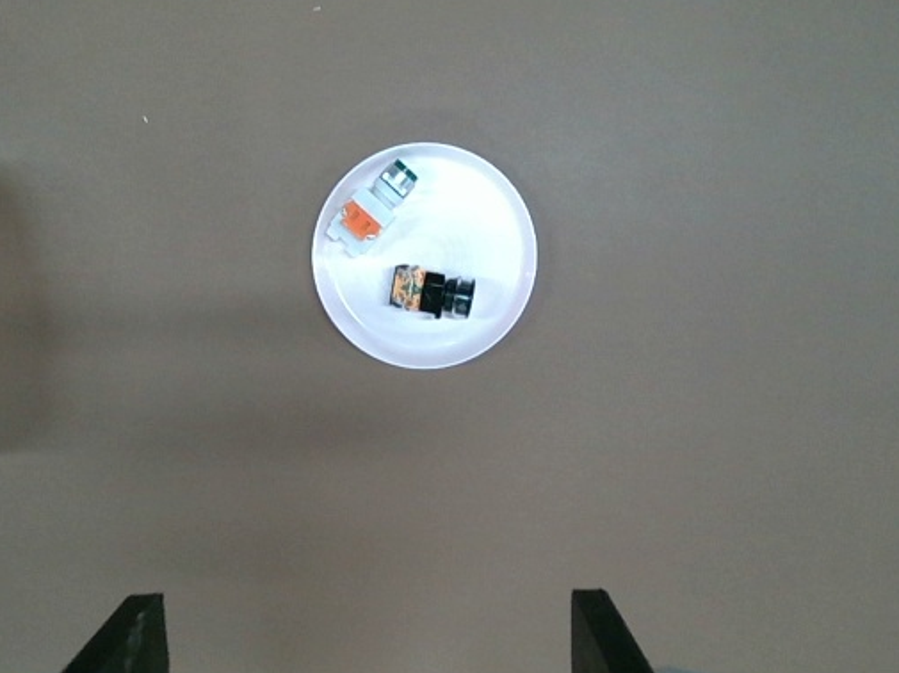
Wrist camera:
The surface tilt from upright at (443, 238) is 87°.
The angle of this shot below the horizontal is 81°.
